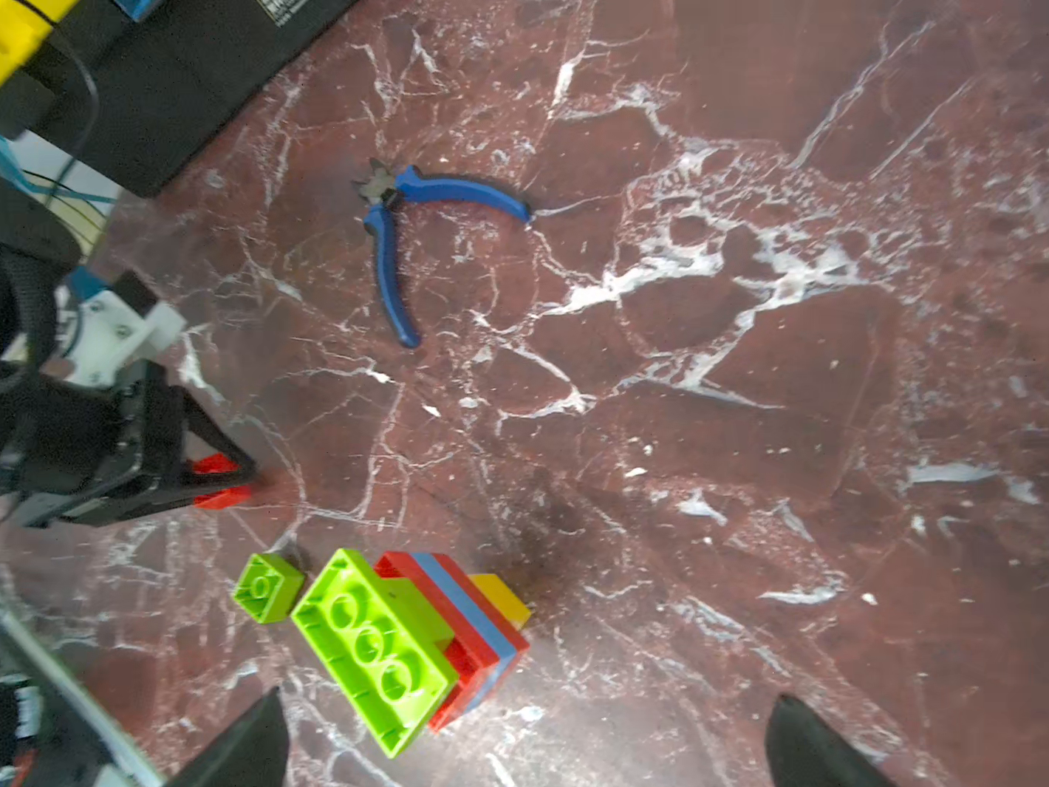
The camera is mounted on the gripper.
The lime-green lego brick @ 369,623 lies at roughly 183 mm from the camera.
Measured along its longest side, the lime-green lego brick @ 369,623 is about 66 mm.
